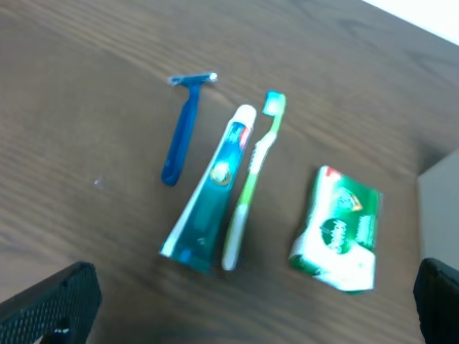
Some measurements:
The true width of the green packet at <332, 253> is 0.054 m.
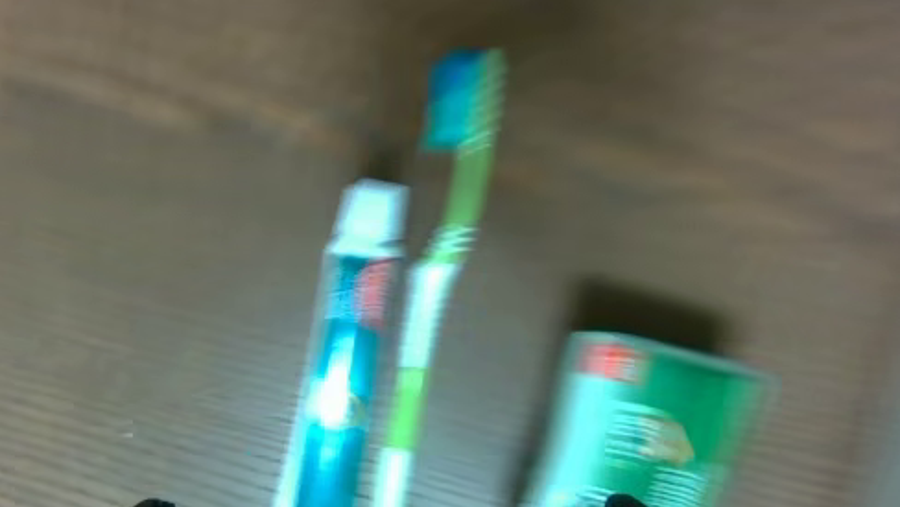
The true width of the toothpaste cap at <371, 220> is 0.021 m.
